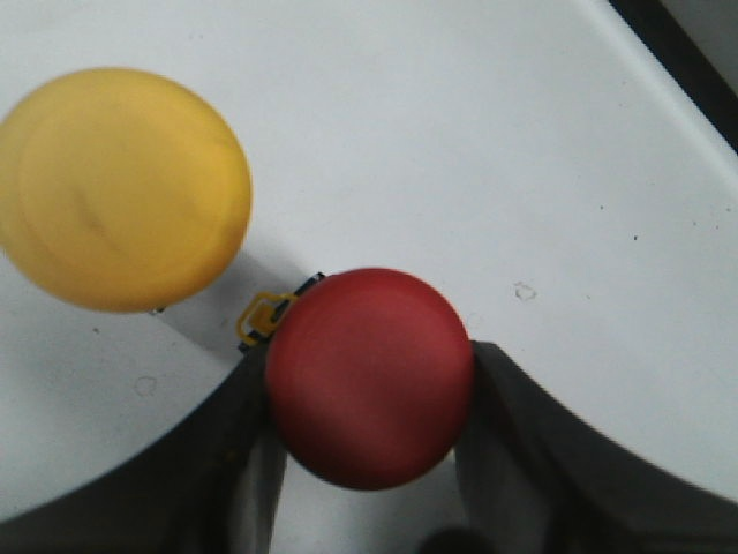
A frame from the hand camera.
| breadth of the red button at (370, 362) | 0.038 meters |
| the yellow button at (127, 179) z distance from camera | 0.086 meters |
